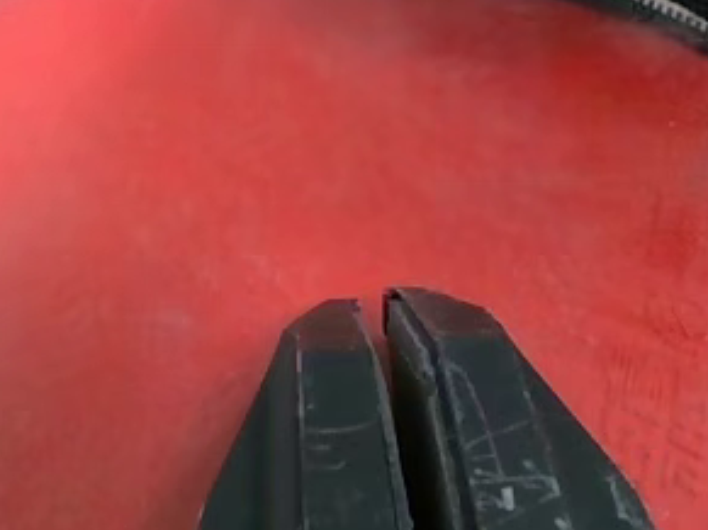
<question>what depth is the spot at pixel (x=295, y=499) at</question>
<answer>6.7 centimeters</answer>
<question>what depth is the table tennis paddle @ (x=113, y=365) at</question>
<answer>10.6 centimeters</answer>
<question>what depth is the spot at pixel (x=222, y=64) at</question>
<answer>12.9 centimeters</answer>
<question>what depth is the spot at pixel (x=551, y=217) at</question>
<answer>12.0 centimeters</answer>
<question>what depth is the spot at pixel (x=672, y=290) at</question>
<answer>11.5 centimeters</answer>
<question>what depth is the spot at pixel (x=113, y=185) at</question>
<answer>11.8 centimeters</answer>
